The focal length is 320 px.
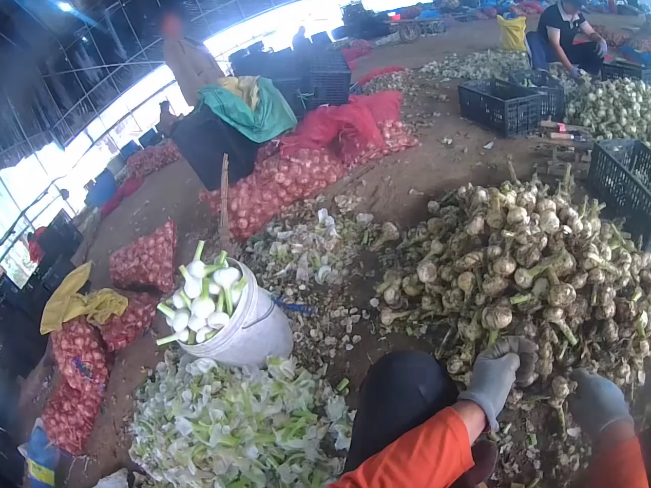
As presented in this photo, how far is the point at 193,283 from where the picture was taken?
2.583ft

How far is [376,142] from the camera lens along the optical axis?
66.36 inches

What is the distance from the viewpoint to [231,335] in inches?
30.93

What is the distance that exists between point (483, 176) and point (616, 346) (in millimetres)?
1071

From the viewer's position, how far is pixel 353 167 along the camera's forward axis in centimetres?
174.8

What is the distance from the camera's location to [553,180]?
113.9 centimetres

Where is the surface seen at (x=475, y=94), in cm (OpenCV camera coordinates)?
(92.5, -100.0, 173.8)

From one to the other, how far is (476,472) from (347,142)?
1703 millimetres

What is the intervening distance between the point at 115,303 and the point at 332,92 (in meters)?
1.737

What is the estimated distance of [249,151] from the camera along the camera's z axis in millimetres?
1780

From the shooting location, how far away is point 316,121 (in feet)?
5.183

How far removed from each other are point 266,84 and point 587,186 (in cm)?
173.2

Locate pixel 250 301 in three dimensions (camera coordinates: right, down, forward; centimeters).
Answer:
(-20.7, 15.2, 84.9)

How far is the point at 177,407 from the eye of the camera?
2.545 feet

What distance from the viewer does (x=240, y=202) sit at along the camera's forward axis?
160.2cm

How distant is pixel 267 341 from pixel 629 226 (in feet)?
4.461

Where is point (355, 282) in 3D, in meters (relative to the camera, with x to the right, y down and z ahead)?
(0.112, 0.146, 1.189)
